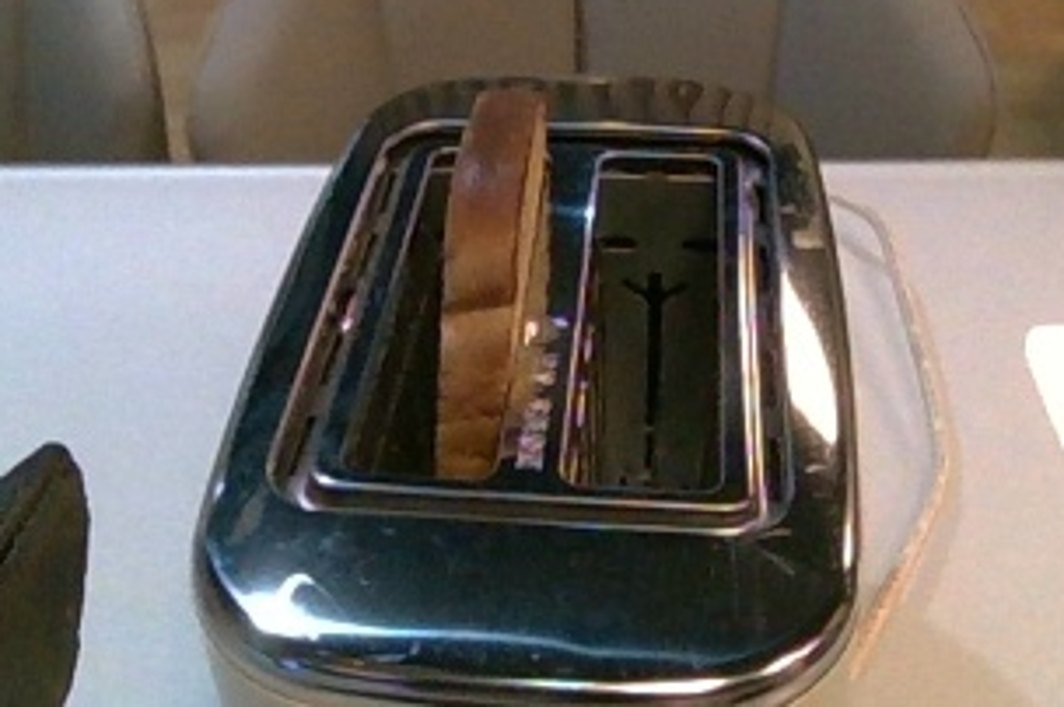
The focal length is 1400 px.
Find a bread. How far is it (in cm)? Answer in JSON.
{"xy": [498, 218], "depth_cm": 35.5}
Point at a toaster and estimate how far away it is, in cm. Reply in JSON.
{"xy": [530, 698], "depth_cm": 27.7}
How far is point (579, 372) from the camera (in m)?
0.355
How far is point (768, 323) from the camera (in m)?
0.368
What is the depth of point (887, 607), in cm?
51.1
